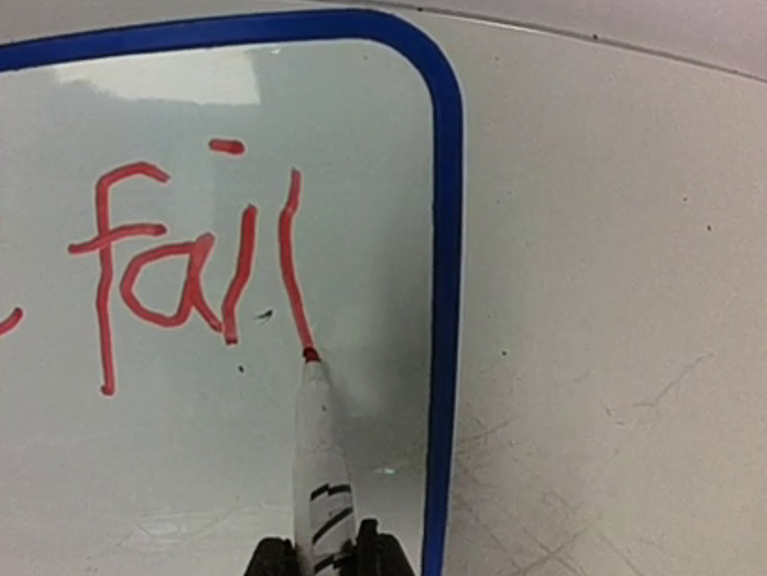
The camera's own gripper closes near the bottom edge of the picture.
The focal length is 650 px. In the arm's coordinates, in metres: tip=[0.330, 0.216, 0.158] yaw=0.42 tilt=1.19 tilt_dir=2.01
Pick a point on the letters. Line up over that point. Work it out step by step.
Letters: at (100, 295)
Where the gripper would land: (337, 566)
Offset right in the picture ≈ -0.052 m
Offset up in the picture ≈ 0.058 m
Picture right, in the arm's axes = (cos(yaw), sin(yaw)) = (cos(0.42), sin(0.42)) = (0.913, 0.408)
Picture up, in the arm's axes = (-sin(yaw), cos(yaw)) = (-0.408, 0.913)
Move = offset right × picture right + offset up × picture up = -0.052 × (0.913, 0.408) + 0.058 × (-0.408, 0.913) = (-0.071, 0.032) m
New position = tip + move = (0.330, 0.216) + (-0.071, 0.032) = (0.259, 0.248) m
Distance to move = √((-0.071)² + 0.032²) = 0.078 m
Lined up before moving (within 0.02 m)? 0.078 ≥ 0.02, so no
